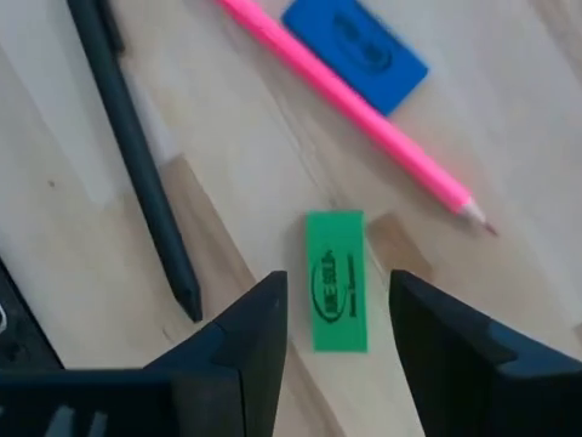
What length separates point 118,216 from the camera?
0.508ft

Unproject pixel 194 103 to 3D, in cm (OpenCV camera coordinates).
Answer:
(-3.5, -4.1, 14.3)

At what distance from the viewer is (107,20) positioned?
0.144m

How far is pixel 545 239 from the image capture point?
12.4cm

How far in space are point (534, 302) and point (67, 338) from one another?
17.9 centimetres

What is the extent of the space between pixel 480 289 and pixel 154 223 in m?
0.117

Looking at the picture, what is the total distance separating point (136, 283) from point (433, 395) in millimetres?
120

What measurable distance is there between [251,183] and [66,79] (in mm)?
84

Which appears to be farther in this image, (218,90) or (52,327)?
(52,327)

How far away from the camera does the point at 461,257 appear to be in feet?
0.427

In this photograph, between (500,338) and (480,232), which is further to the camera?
(480,232)

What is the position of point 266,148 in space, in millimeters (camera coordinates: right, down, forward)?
(-9, -25, 140)

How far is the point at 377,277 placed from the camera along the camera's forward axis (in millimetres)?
136

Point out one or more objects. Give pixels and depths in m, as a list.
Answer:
- pink pencil (353, 108): 0.128 m
- black pen (135, 158): 0.145 m
- green eraser (336, 283): 0.136 m
- blue eraser (353, 51): 0.126 m

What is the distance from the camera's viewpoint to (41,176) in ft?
0.525

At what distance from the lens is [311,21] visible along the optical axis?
0.128 metres

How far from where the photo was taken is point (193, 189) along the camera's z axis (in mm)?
147

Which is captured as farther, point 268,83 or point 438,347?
point 268,83
